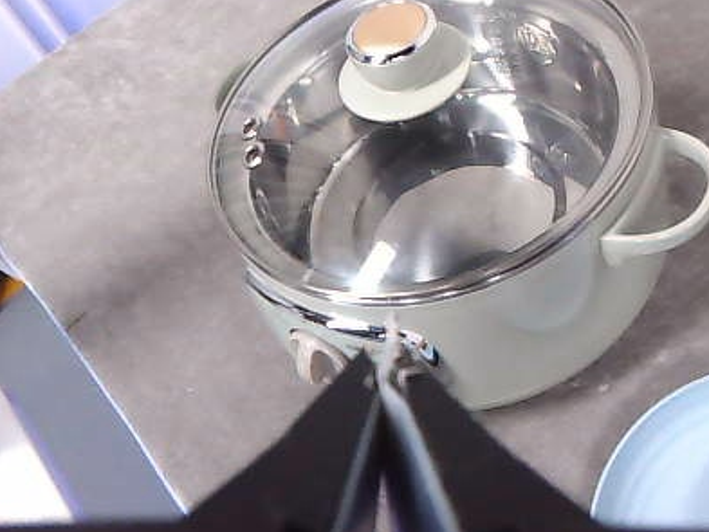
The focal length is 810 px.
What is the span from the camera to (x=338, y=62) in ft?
1.565

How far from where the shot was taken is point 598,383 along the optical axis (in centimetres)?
45.4

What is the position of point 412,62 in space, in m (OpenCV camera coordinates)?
(0.027, -0.096, 0.377)

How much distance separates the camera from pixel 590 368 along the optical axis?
45.9 centimetres

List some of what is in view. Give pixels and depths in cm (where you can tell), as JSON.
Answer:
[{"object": "plate", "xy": [697, 471], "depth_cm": 40.5}, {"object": "glass lid", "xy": [426, 130]}, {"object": "steamer", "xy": [589, 275], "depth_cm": 37.8}]

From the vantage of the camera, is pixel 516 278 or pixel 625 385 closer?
pixel 516 278

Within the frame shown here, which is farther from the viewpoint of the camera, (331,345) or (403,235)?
(403,235)

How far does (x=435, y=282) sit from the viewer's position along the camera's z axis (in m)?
0.363

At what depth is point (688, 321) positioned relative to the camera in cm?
45.6

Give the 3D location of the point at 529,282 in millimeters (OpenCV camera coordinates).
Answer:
(78, 7, 363)

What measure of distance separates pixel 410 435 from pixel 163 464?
1.462ft

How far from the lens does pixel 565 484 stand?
432mm

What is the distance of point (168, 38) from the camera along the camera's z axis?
2.526 ft

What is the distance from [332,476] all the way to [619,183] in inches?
12.08

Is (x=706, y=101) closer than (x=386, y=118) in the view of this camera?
No

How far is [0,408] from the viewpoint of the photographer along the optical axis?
2.103 feet

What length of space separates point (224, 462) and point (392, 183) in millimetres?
204

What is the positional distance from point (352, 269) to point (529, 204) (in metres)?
0.117
